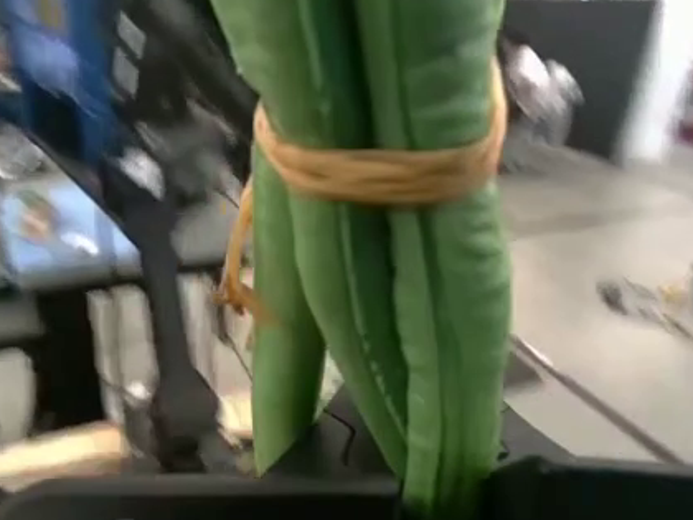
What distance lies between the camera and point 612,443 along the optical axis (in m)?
2.050

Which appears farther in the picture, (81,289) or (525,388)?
(525,388)

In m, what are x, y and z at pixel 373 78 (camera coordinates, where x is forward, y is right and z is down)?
(0.056, 0.003, -0.019)

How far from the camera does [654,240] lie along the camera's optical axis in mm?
3801

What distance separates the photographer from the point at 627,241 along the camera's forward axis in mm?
3777

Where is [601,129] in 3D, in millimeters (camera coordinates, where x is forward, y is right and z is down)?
(4682, 2204, -1126)

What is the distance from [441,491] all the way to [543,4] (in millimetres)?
4986

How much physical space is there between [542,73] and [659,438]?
328.7 centimetres

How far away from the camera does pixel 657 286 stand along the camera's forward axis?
3154 millimetres

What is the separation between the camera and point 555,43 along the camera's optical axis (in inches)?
174.57

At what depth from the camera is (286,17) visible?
0.181 ft

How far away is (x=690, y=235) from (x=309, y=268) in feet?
15.070

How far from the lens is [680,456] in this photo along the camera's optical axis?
1.999 meters

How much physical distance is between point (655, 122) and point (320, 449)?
548.6 centimetres

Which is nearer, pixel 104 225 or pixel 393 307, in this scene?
pixel 393 307

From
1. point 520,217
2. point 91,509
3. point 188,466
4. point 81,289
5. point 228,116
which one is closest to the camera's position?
point 91,509

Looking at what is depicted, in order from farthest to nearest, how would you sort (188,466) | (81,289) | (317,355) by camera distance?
(81,289) → (188,466) → (317,355)

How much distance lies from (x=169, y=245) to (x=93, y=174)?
0.103 meters

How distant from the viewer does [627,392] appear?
2319 millimetres

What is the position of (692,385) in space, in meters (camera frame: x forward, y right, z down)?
(2.389, 1.548, 0.563)

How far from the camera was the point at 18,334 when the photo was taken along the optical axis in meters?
0.857

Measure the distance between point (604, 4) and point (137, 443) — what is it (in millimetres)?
4803

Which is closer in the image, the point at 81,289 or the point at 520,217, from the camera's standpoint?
the point at 81,289
